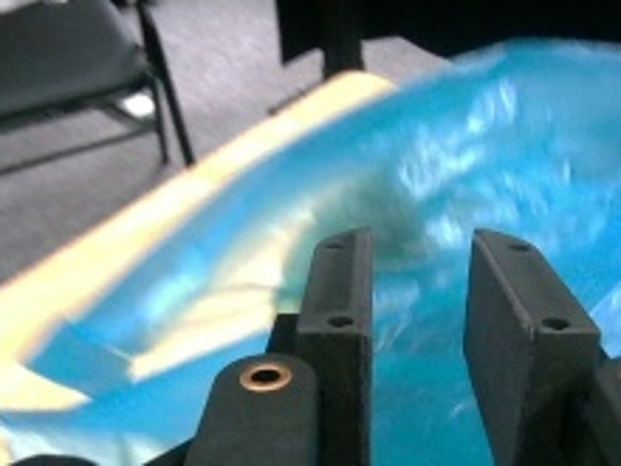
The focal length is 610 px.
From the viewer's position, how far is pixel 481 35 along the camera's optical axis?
4.504 feet

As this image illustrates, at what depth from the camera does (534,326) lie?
7.3 centimetres

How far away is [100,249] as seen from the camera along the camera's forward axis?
492 mm

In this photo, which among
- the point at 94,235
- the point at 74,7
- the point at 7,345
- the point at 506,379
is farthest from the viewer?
the point at 74,7

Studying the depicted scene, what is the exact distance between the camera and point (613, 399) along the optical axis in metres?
0.061

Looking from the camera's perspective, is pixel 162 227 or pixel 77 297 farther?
pixel 162 227

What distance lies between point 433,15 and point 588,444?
4.920ft

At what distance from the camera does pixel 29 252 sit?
4.566 feet

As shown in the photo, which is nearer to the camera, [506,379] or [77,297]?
[506,379]

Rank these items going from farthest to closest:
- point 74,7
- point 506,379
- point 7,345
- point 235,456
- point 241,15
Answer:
point 241,15
point 74,7
point 7,345
point 506,379
point 235,456

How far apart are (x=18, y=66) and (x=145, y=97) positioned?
0.661 m

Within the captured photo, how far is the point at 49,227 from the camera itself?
145.1cm

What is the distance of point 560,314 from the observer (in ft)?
0.245

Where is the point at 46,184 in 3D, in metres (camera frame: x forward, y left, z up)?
(1.571, 0.643, 0.116)

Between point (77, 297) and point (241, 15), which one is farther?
point (241, 15)

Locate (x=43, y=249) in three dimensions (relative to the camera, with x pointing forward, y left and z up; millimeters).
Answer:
(1398, 582, -39)

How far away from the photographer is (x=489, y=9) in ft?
4.319

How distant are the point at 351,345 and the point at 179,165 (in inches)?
61.55

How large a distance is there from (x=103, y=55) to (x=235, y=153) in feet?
2.126

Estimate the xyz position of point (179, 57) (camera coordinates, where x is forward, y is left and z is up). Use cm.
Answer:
(202.2, 41.2, 55.5)

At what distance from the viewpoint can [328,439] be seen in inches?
3.16

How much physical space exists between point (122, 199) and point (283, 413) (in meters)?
1.510

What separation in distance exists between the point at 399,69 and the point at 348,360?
1.677 m
